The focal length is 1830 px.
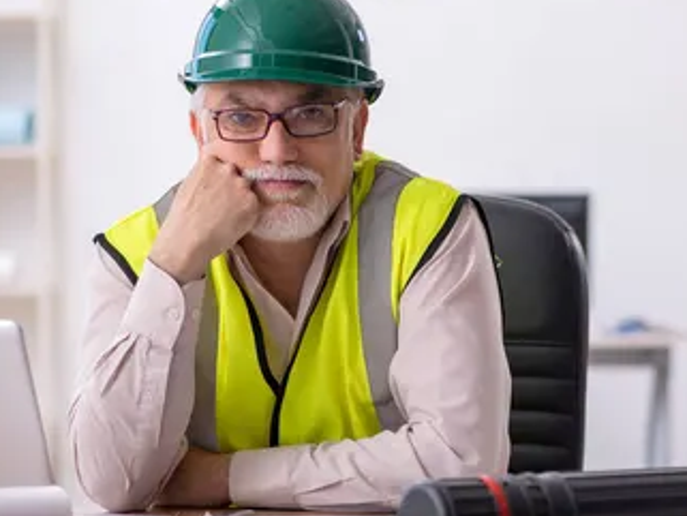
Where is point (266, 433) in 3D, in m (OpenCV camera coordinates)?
(-0.09, 0.20, 2.14)

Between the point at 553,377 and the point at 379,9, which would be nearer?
the point at 553,377

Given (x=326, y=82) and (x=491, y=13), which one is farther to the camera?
(x=491, y=13)

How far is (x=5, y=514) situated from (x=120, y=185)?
4177mm

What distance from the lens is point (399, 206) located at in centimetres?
218

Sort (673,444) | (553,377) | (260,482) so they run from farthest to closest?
(673,444)
(553,377)
(260,482)

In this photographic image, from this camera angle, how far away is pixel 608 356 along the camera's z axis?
14.8ft

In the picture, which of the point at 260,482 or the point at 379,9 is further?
the point at 379,9

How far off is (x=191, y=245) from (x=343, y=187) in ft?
0.71

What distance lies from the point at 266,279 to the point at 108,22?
3433 mm

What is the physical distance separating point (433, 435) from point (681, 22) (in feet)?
12.0

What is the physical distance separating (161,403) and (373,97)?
18.5 inches

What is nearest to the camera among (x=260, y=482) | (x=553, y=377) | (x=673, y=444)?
(x=260, y=482)

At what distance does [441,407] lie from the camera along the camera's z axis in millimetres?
2025

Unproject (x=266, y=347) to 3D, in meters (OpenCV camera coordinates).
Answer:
(-0.09, 0.11, 2.17)

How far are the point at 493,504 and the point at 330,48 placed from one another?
91cm

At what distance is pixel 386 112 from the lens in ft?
18.0

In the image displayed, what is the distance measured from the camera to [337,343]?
2133mm

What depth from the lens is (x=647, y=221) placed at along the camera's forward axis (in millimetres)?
5453

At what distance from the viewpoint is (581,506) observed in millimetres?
1287

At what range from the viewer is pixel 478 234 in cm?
217

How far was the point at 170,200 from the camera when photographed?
2203 millimetres

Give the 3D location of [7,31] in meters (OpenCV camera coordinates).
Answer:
(-1.01, -0.69, 5.55)
